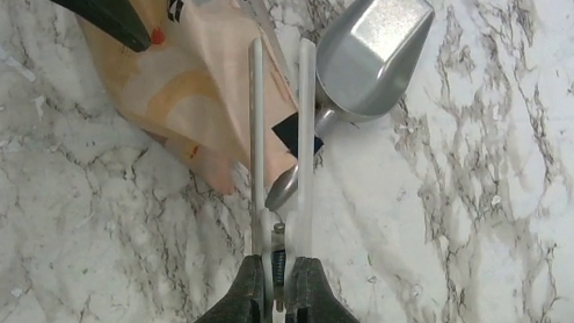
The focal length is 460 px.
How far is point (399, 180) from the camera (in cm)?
40.4
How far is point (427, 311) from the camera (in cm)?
40.2
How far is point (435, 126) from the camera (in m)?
0.421
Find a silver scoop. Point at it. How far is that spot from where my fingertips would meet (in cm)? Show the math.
Where the fingertips would meet: at (283, 265), depth: about 14.9 cm
Silver scoop: at (368, 52), depth: about 40.3 cm
Ahead = object depth - fingertip depth = 40.3 - 14.9 = 25.4 cm
Right of the fingertips: about 6.3 cm
Down from the fingertips: about -15.6 cm
Total distance = sqrt(ahead^2 + right^2 + down^2) = sqrt(25.4^2 + 6.3^2 + (-15.6)^2) = 30.5 cm
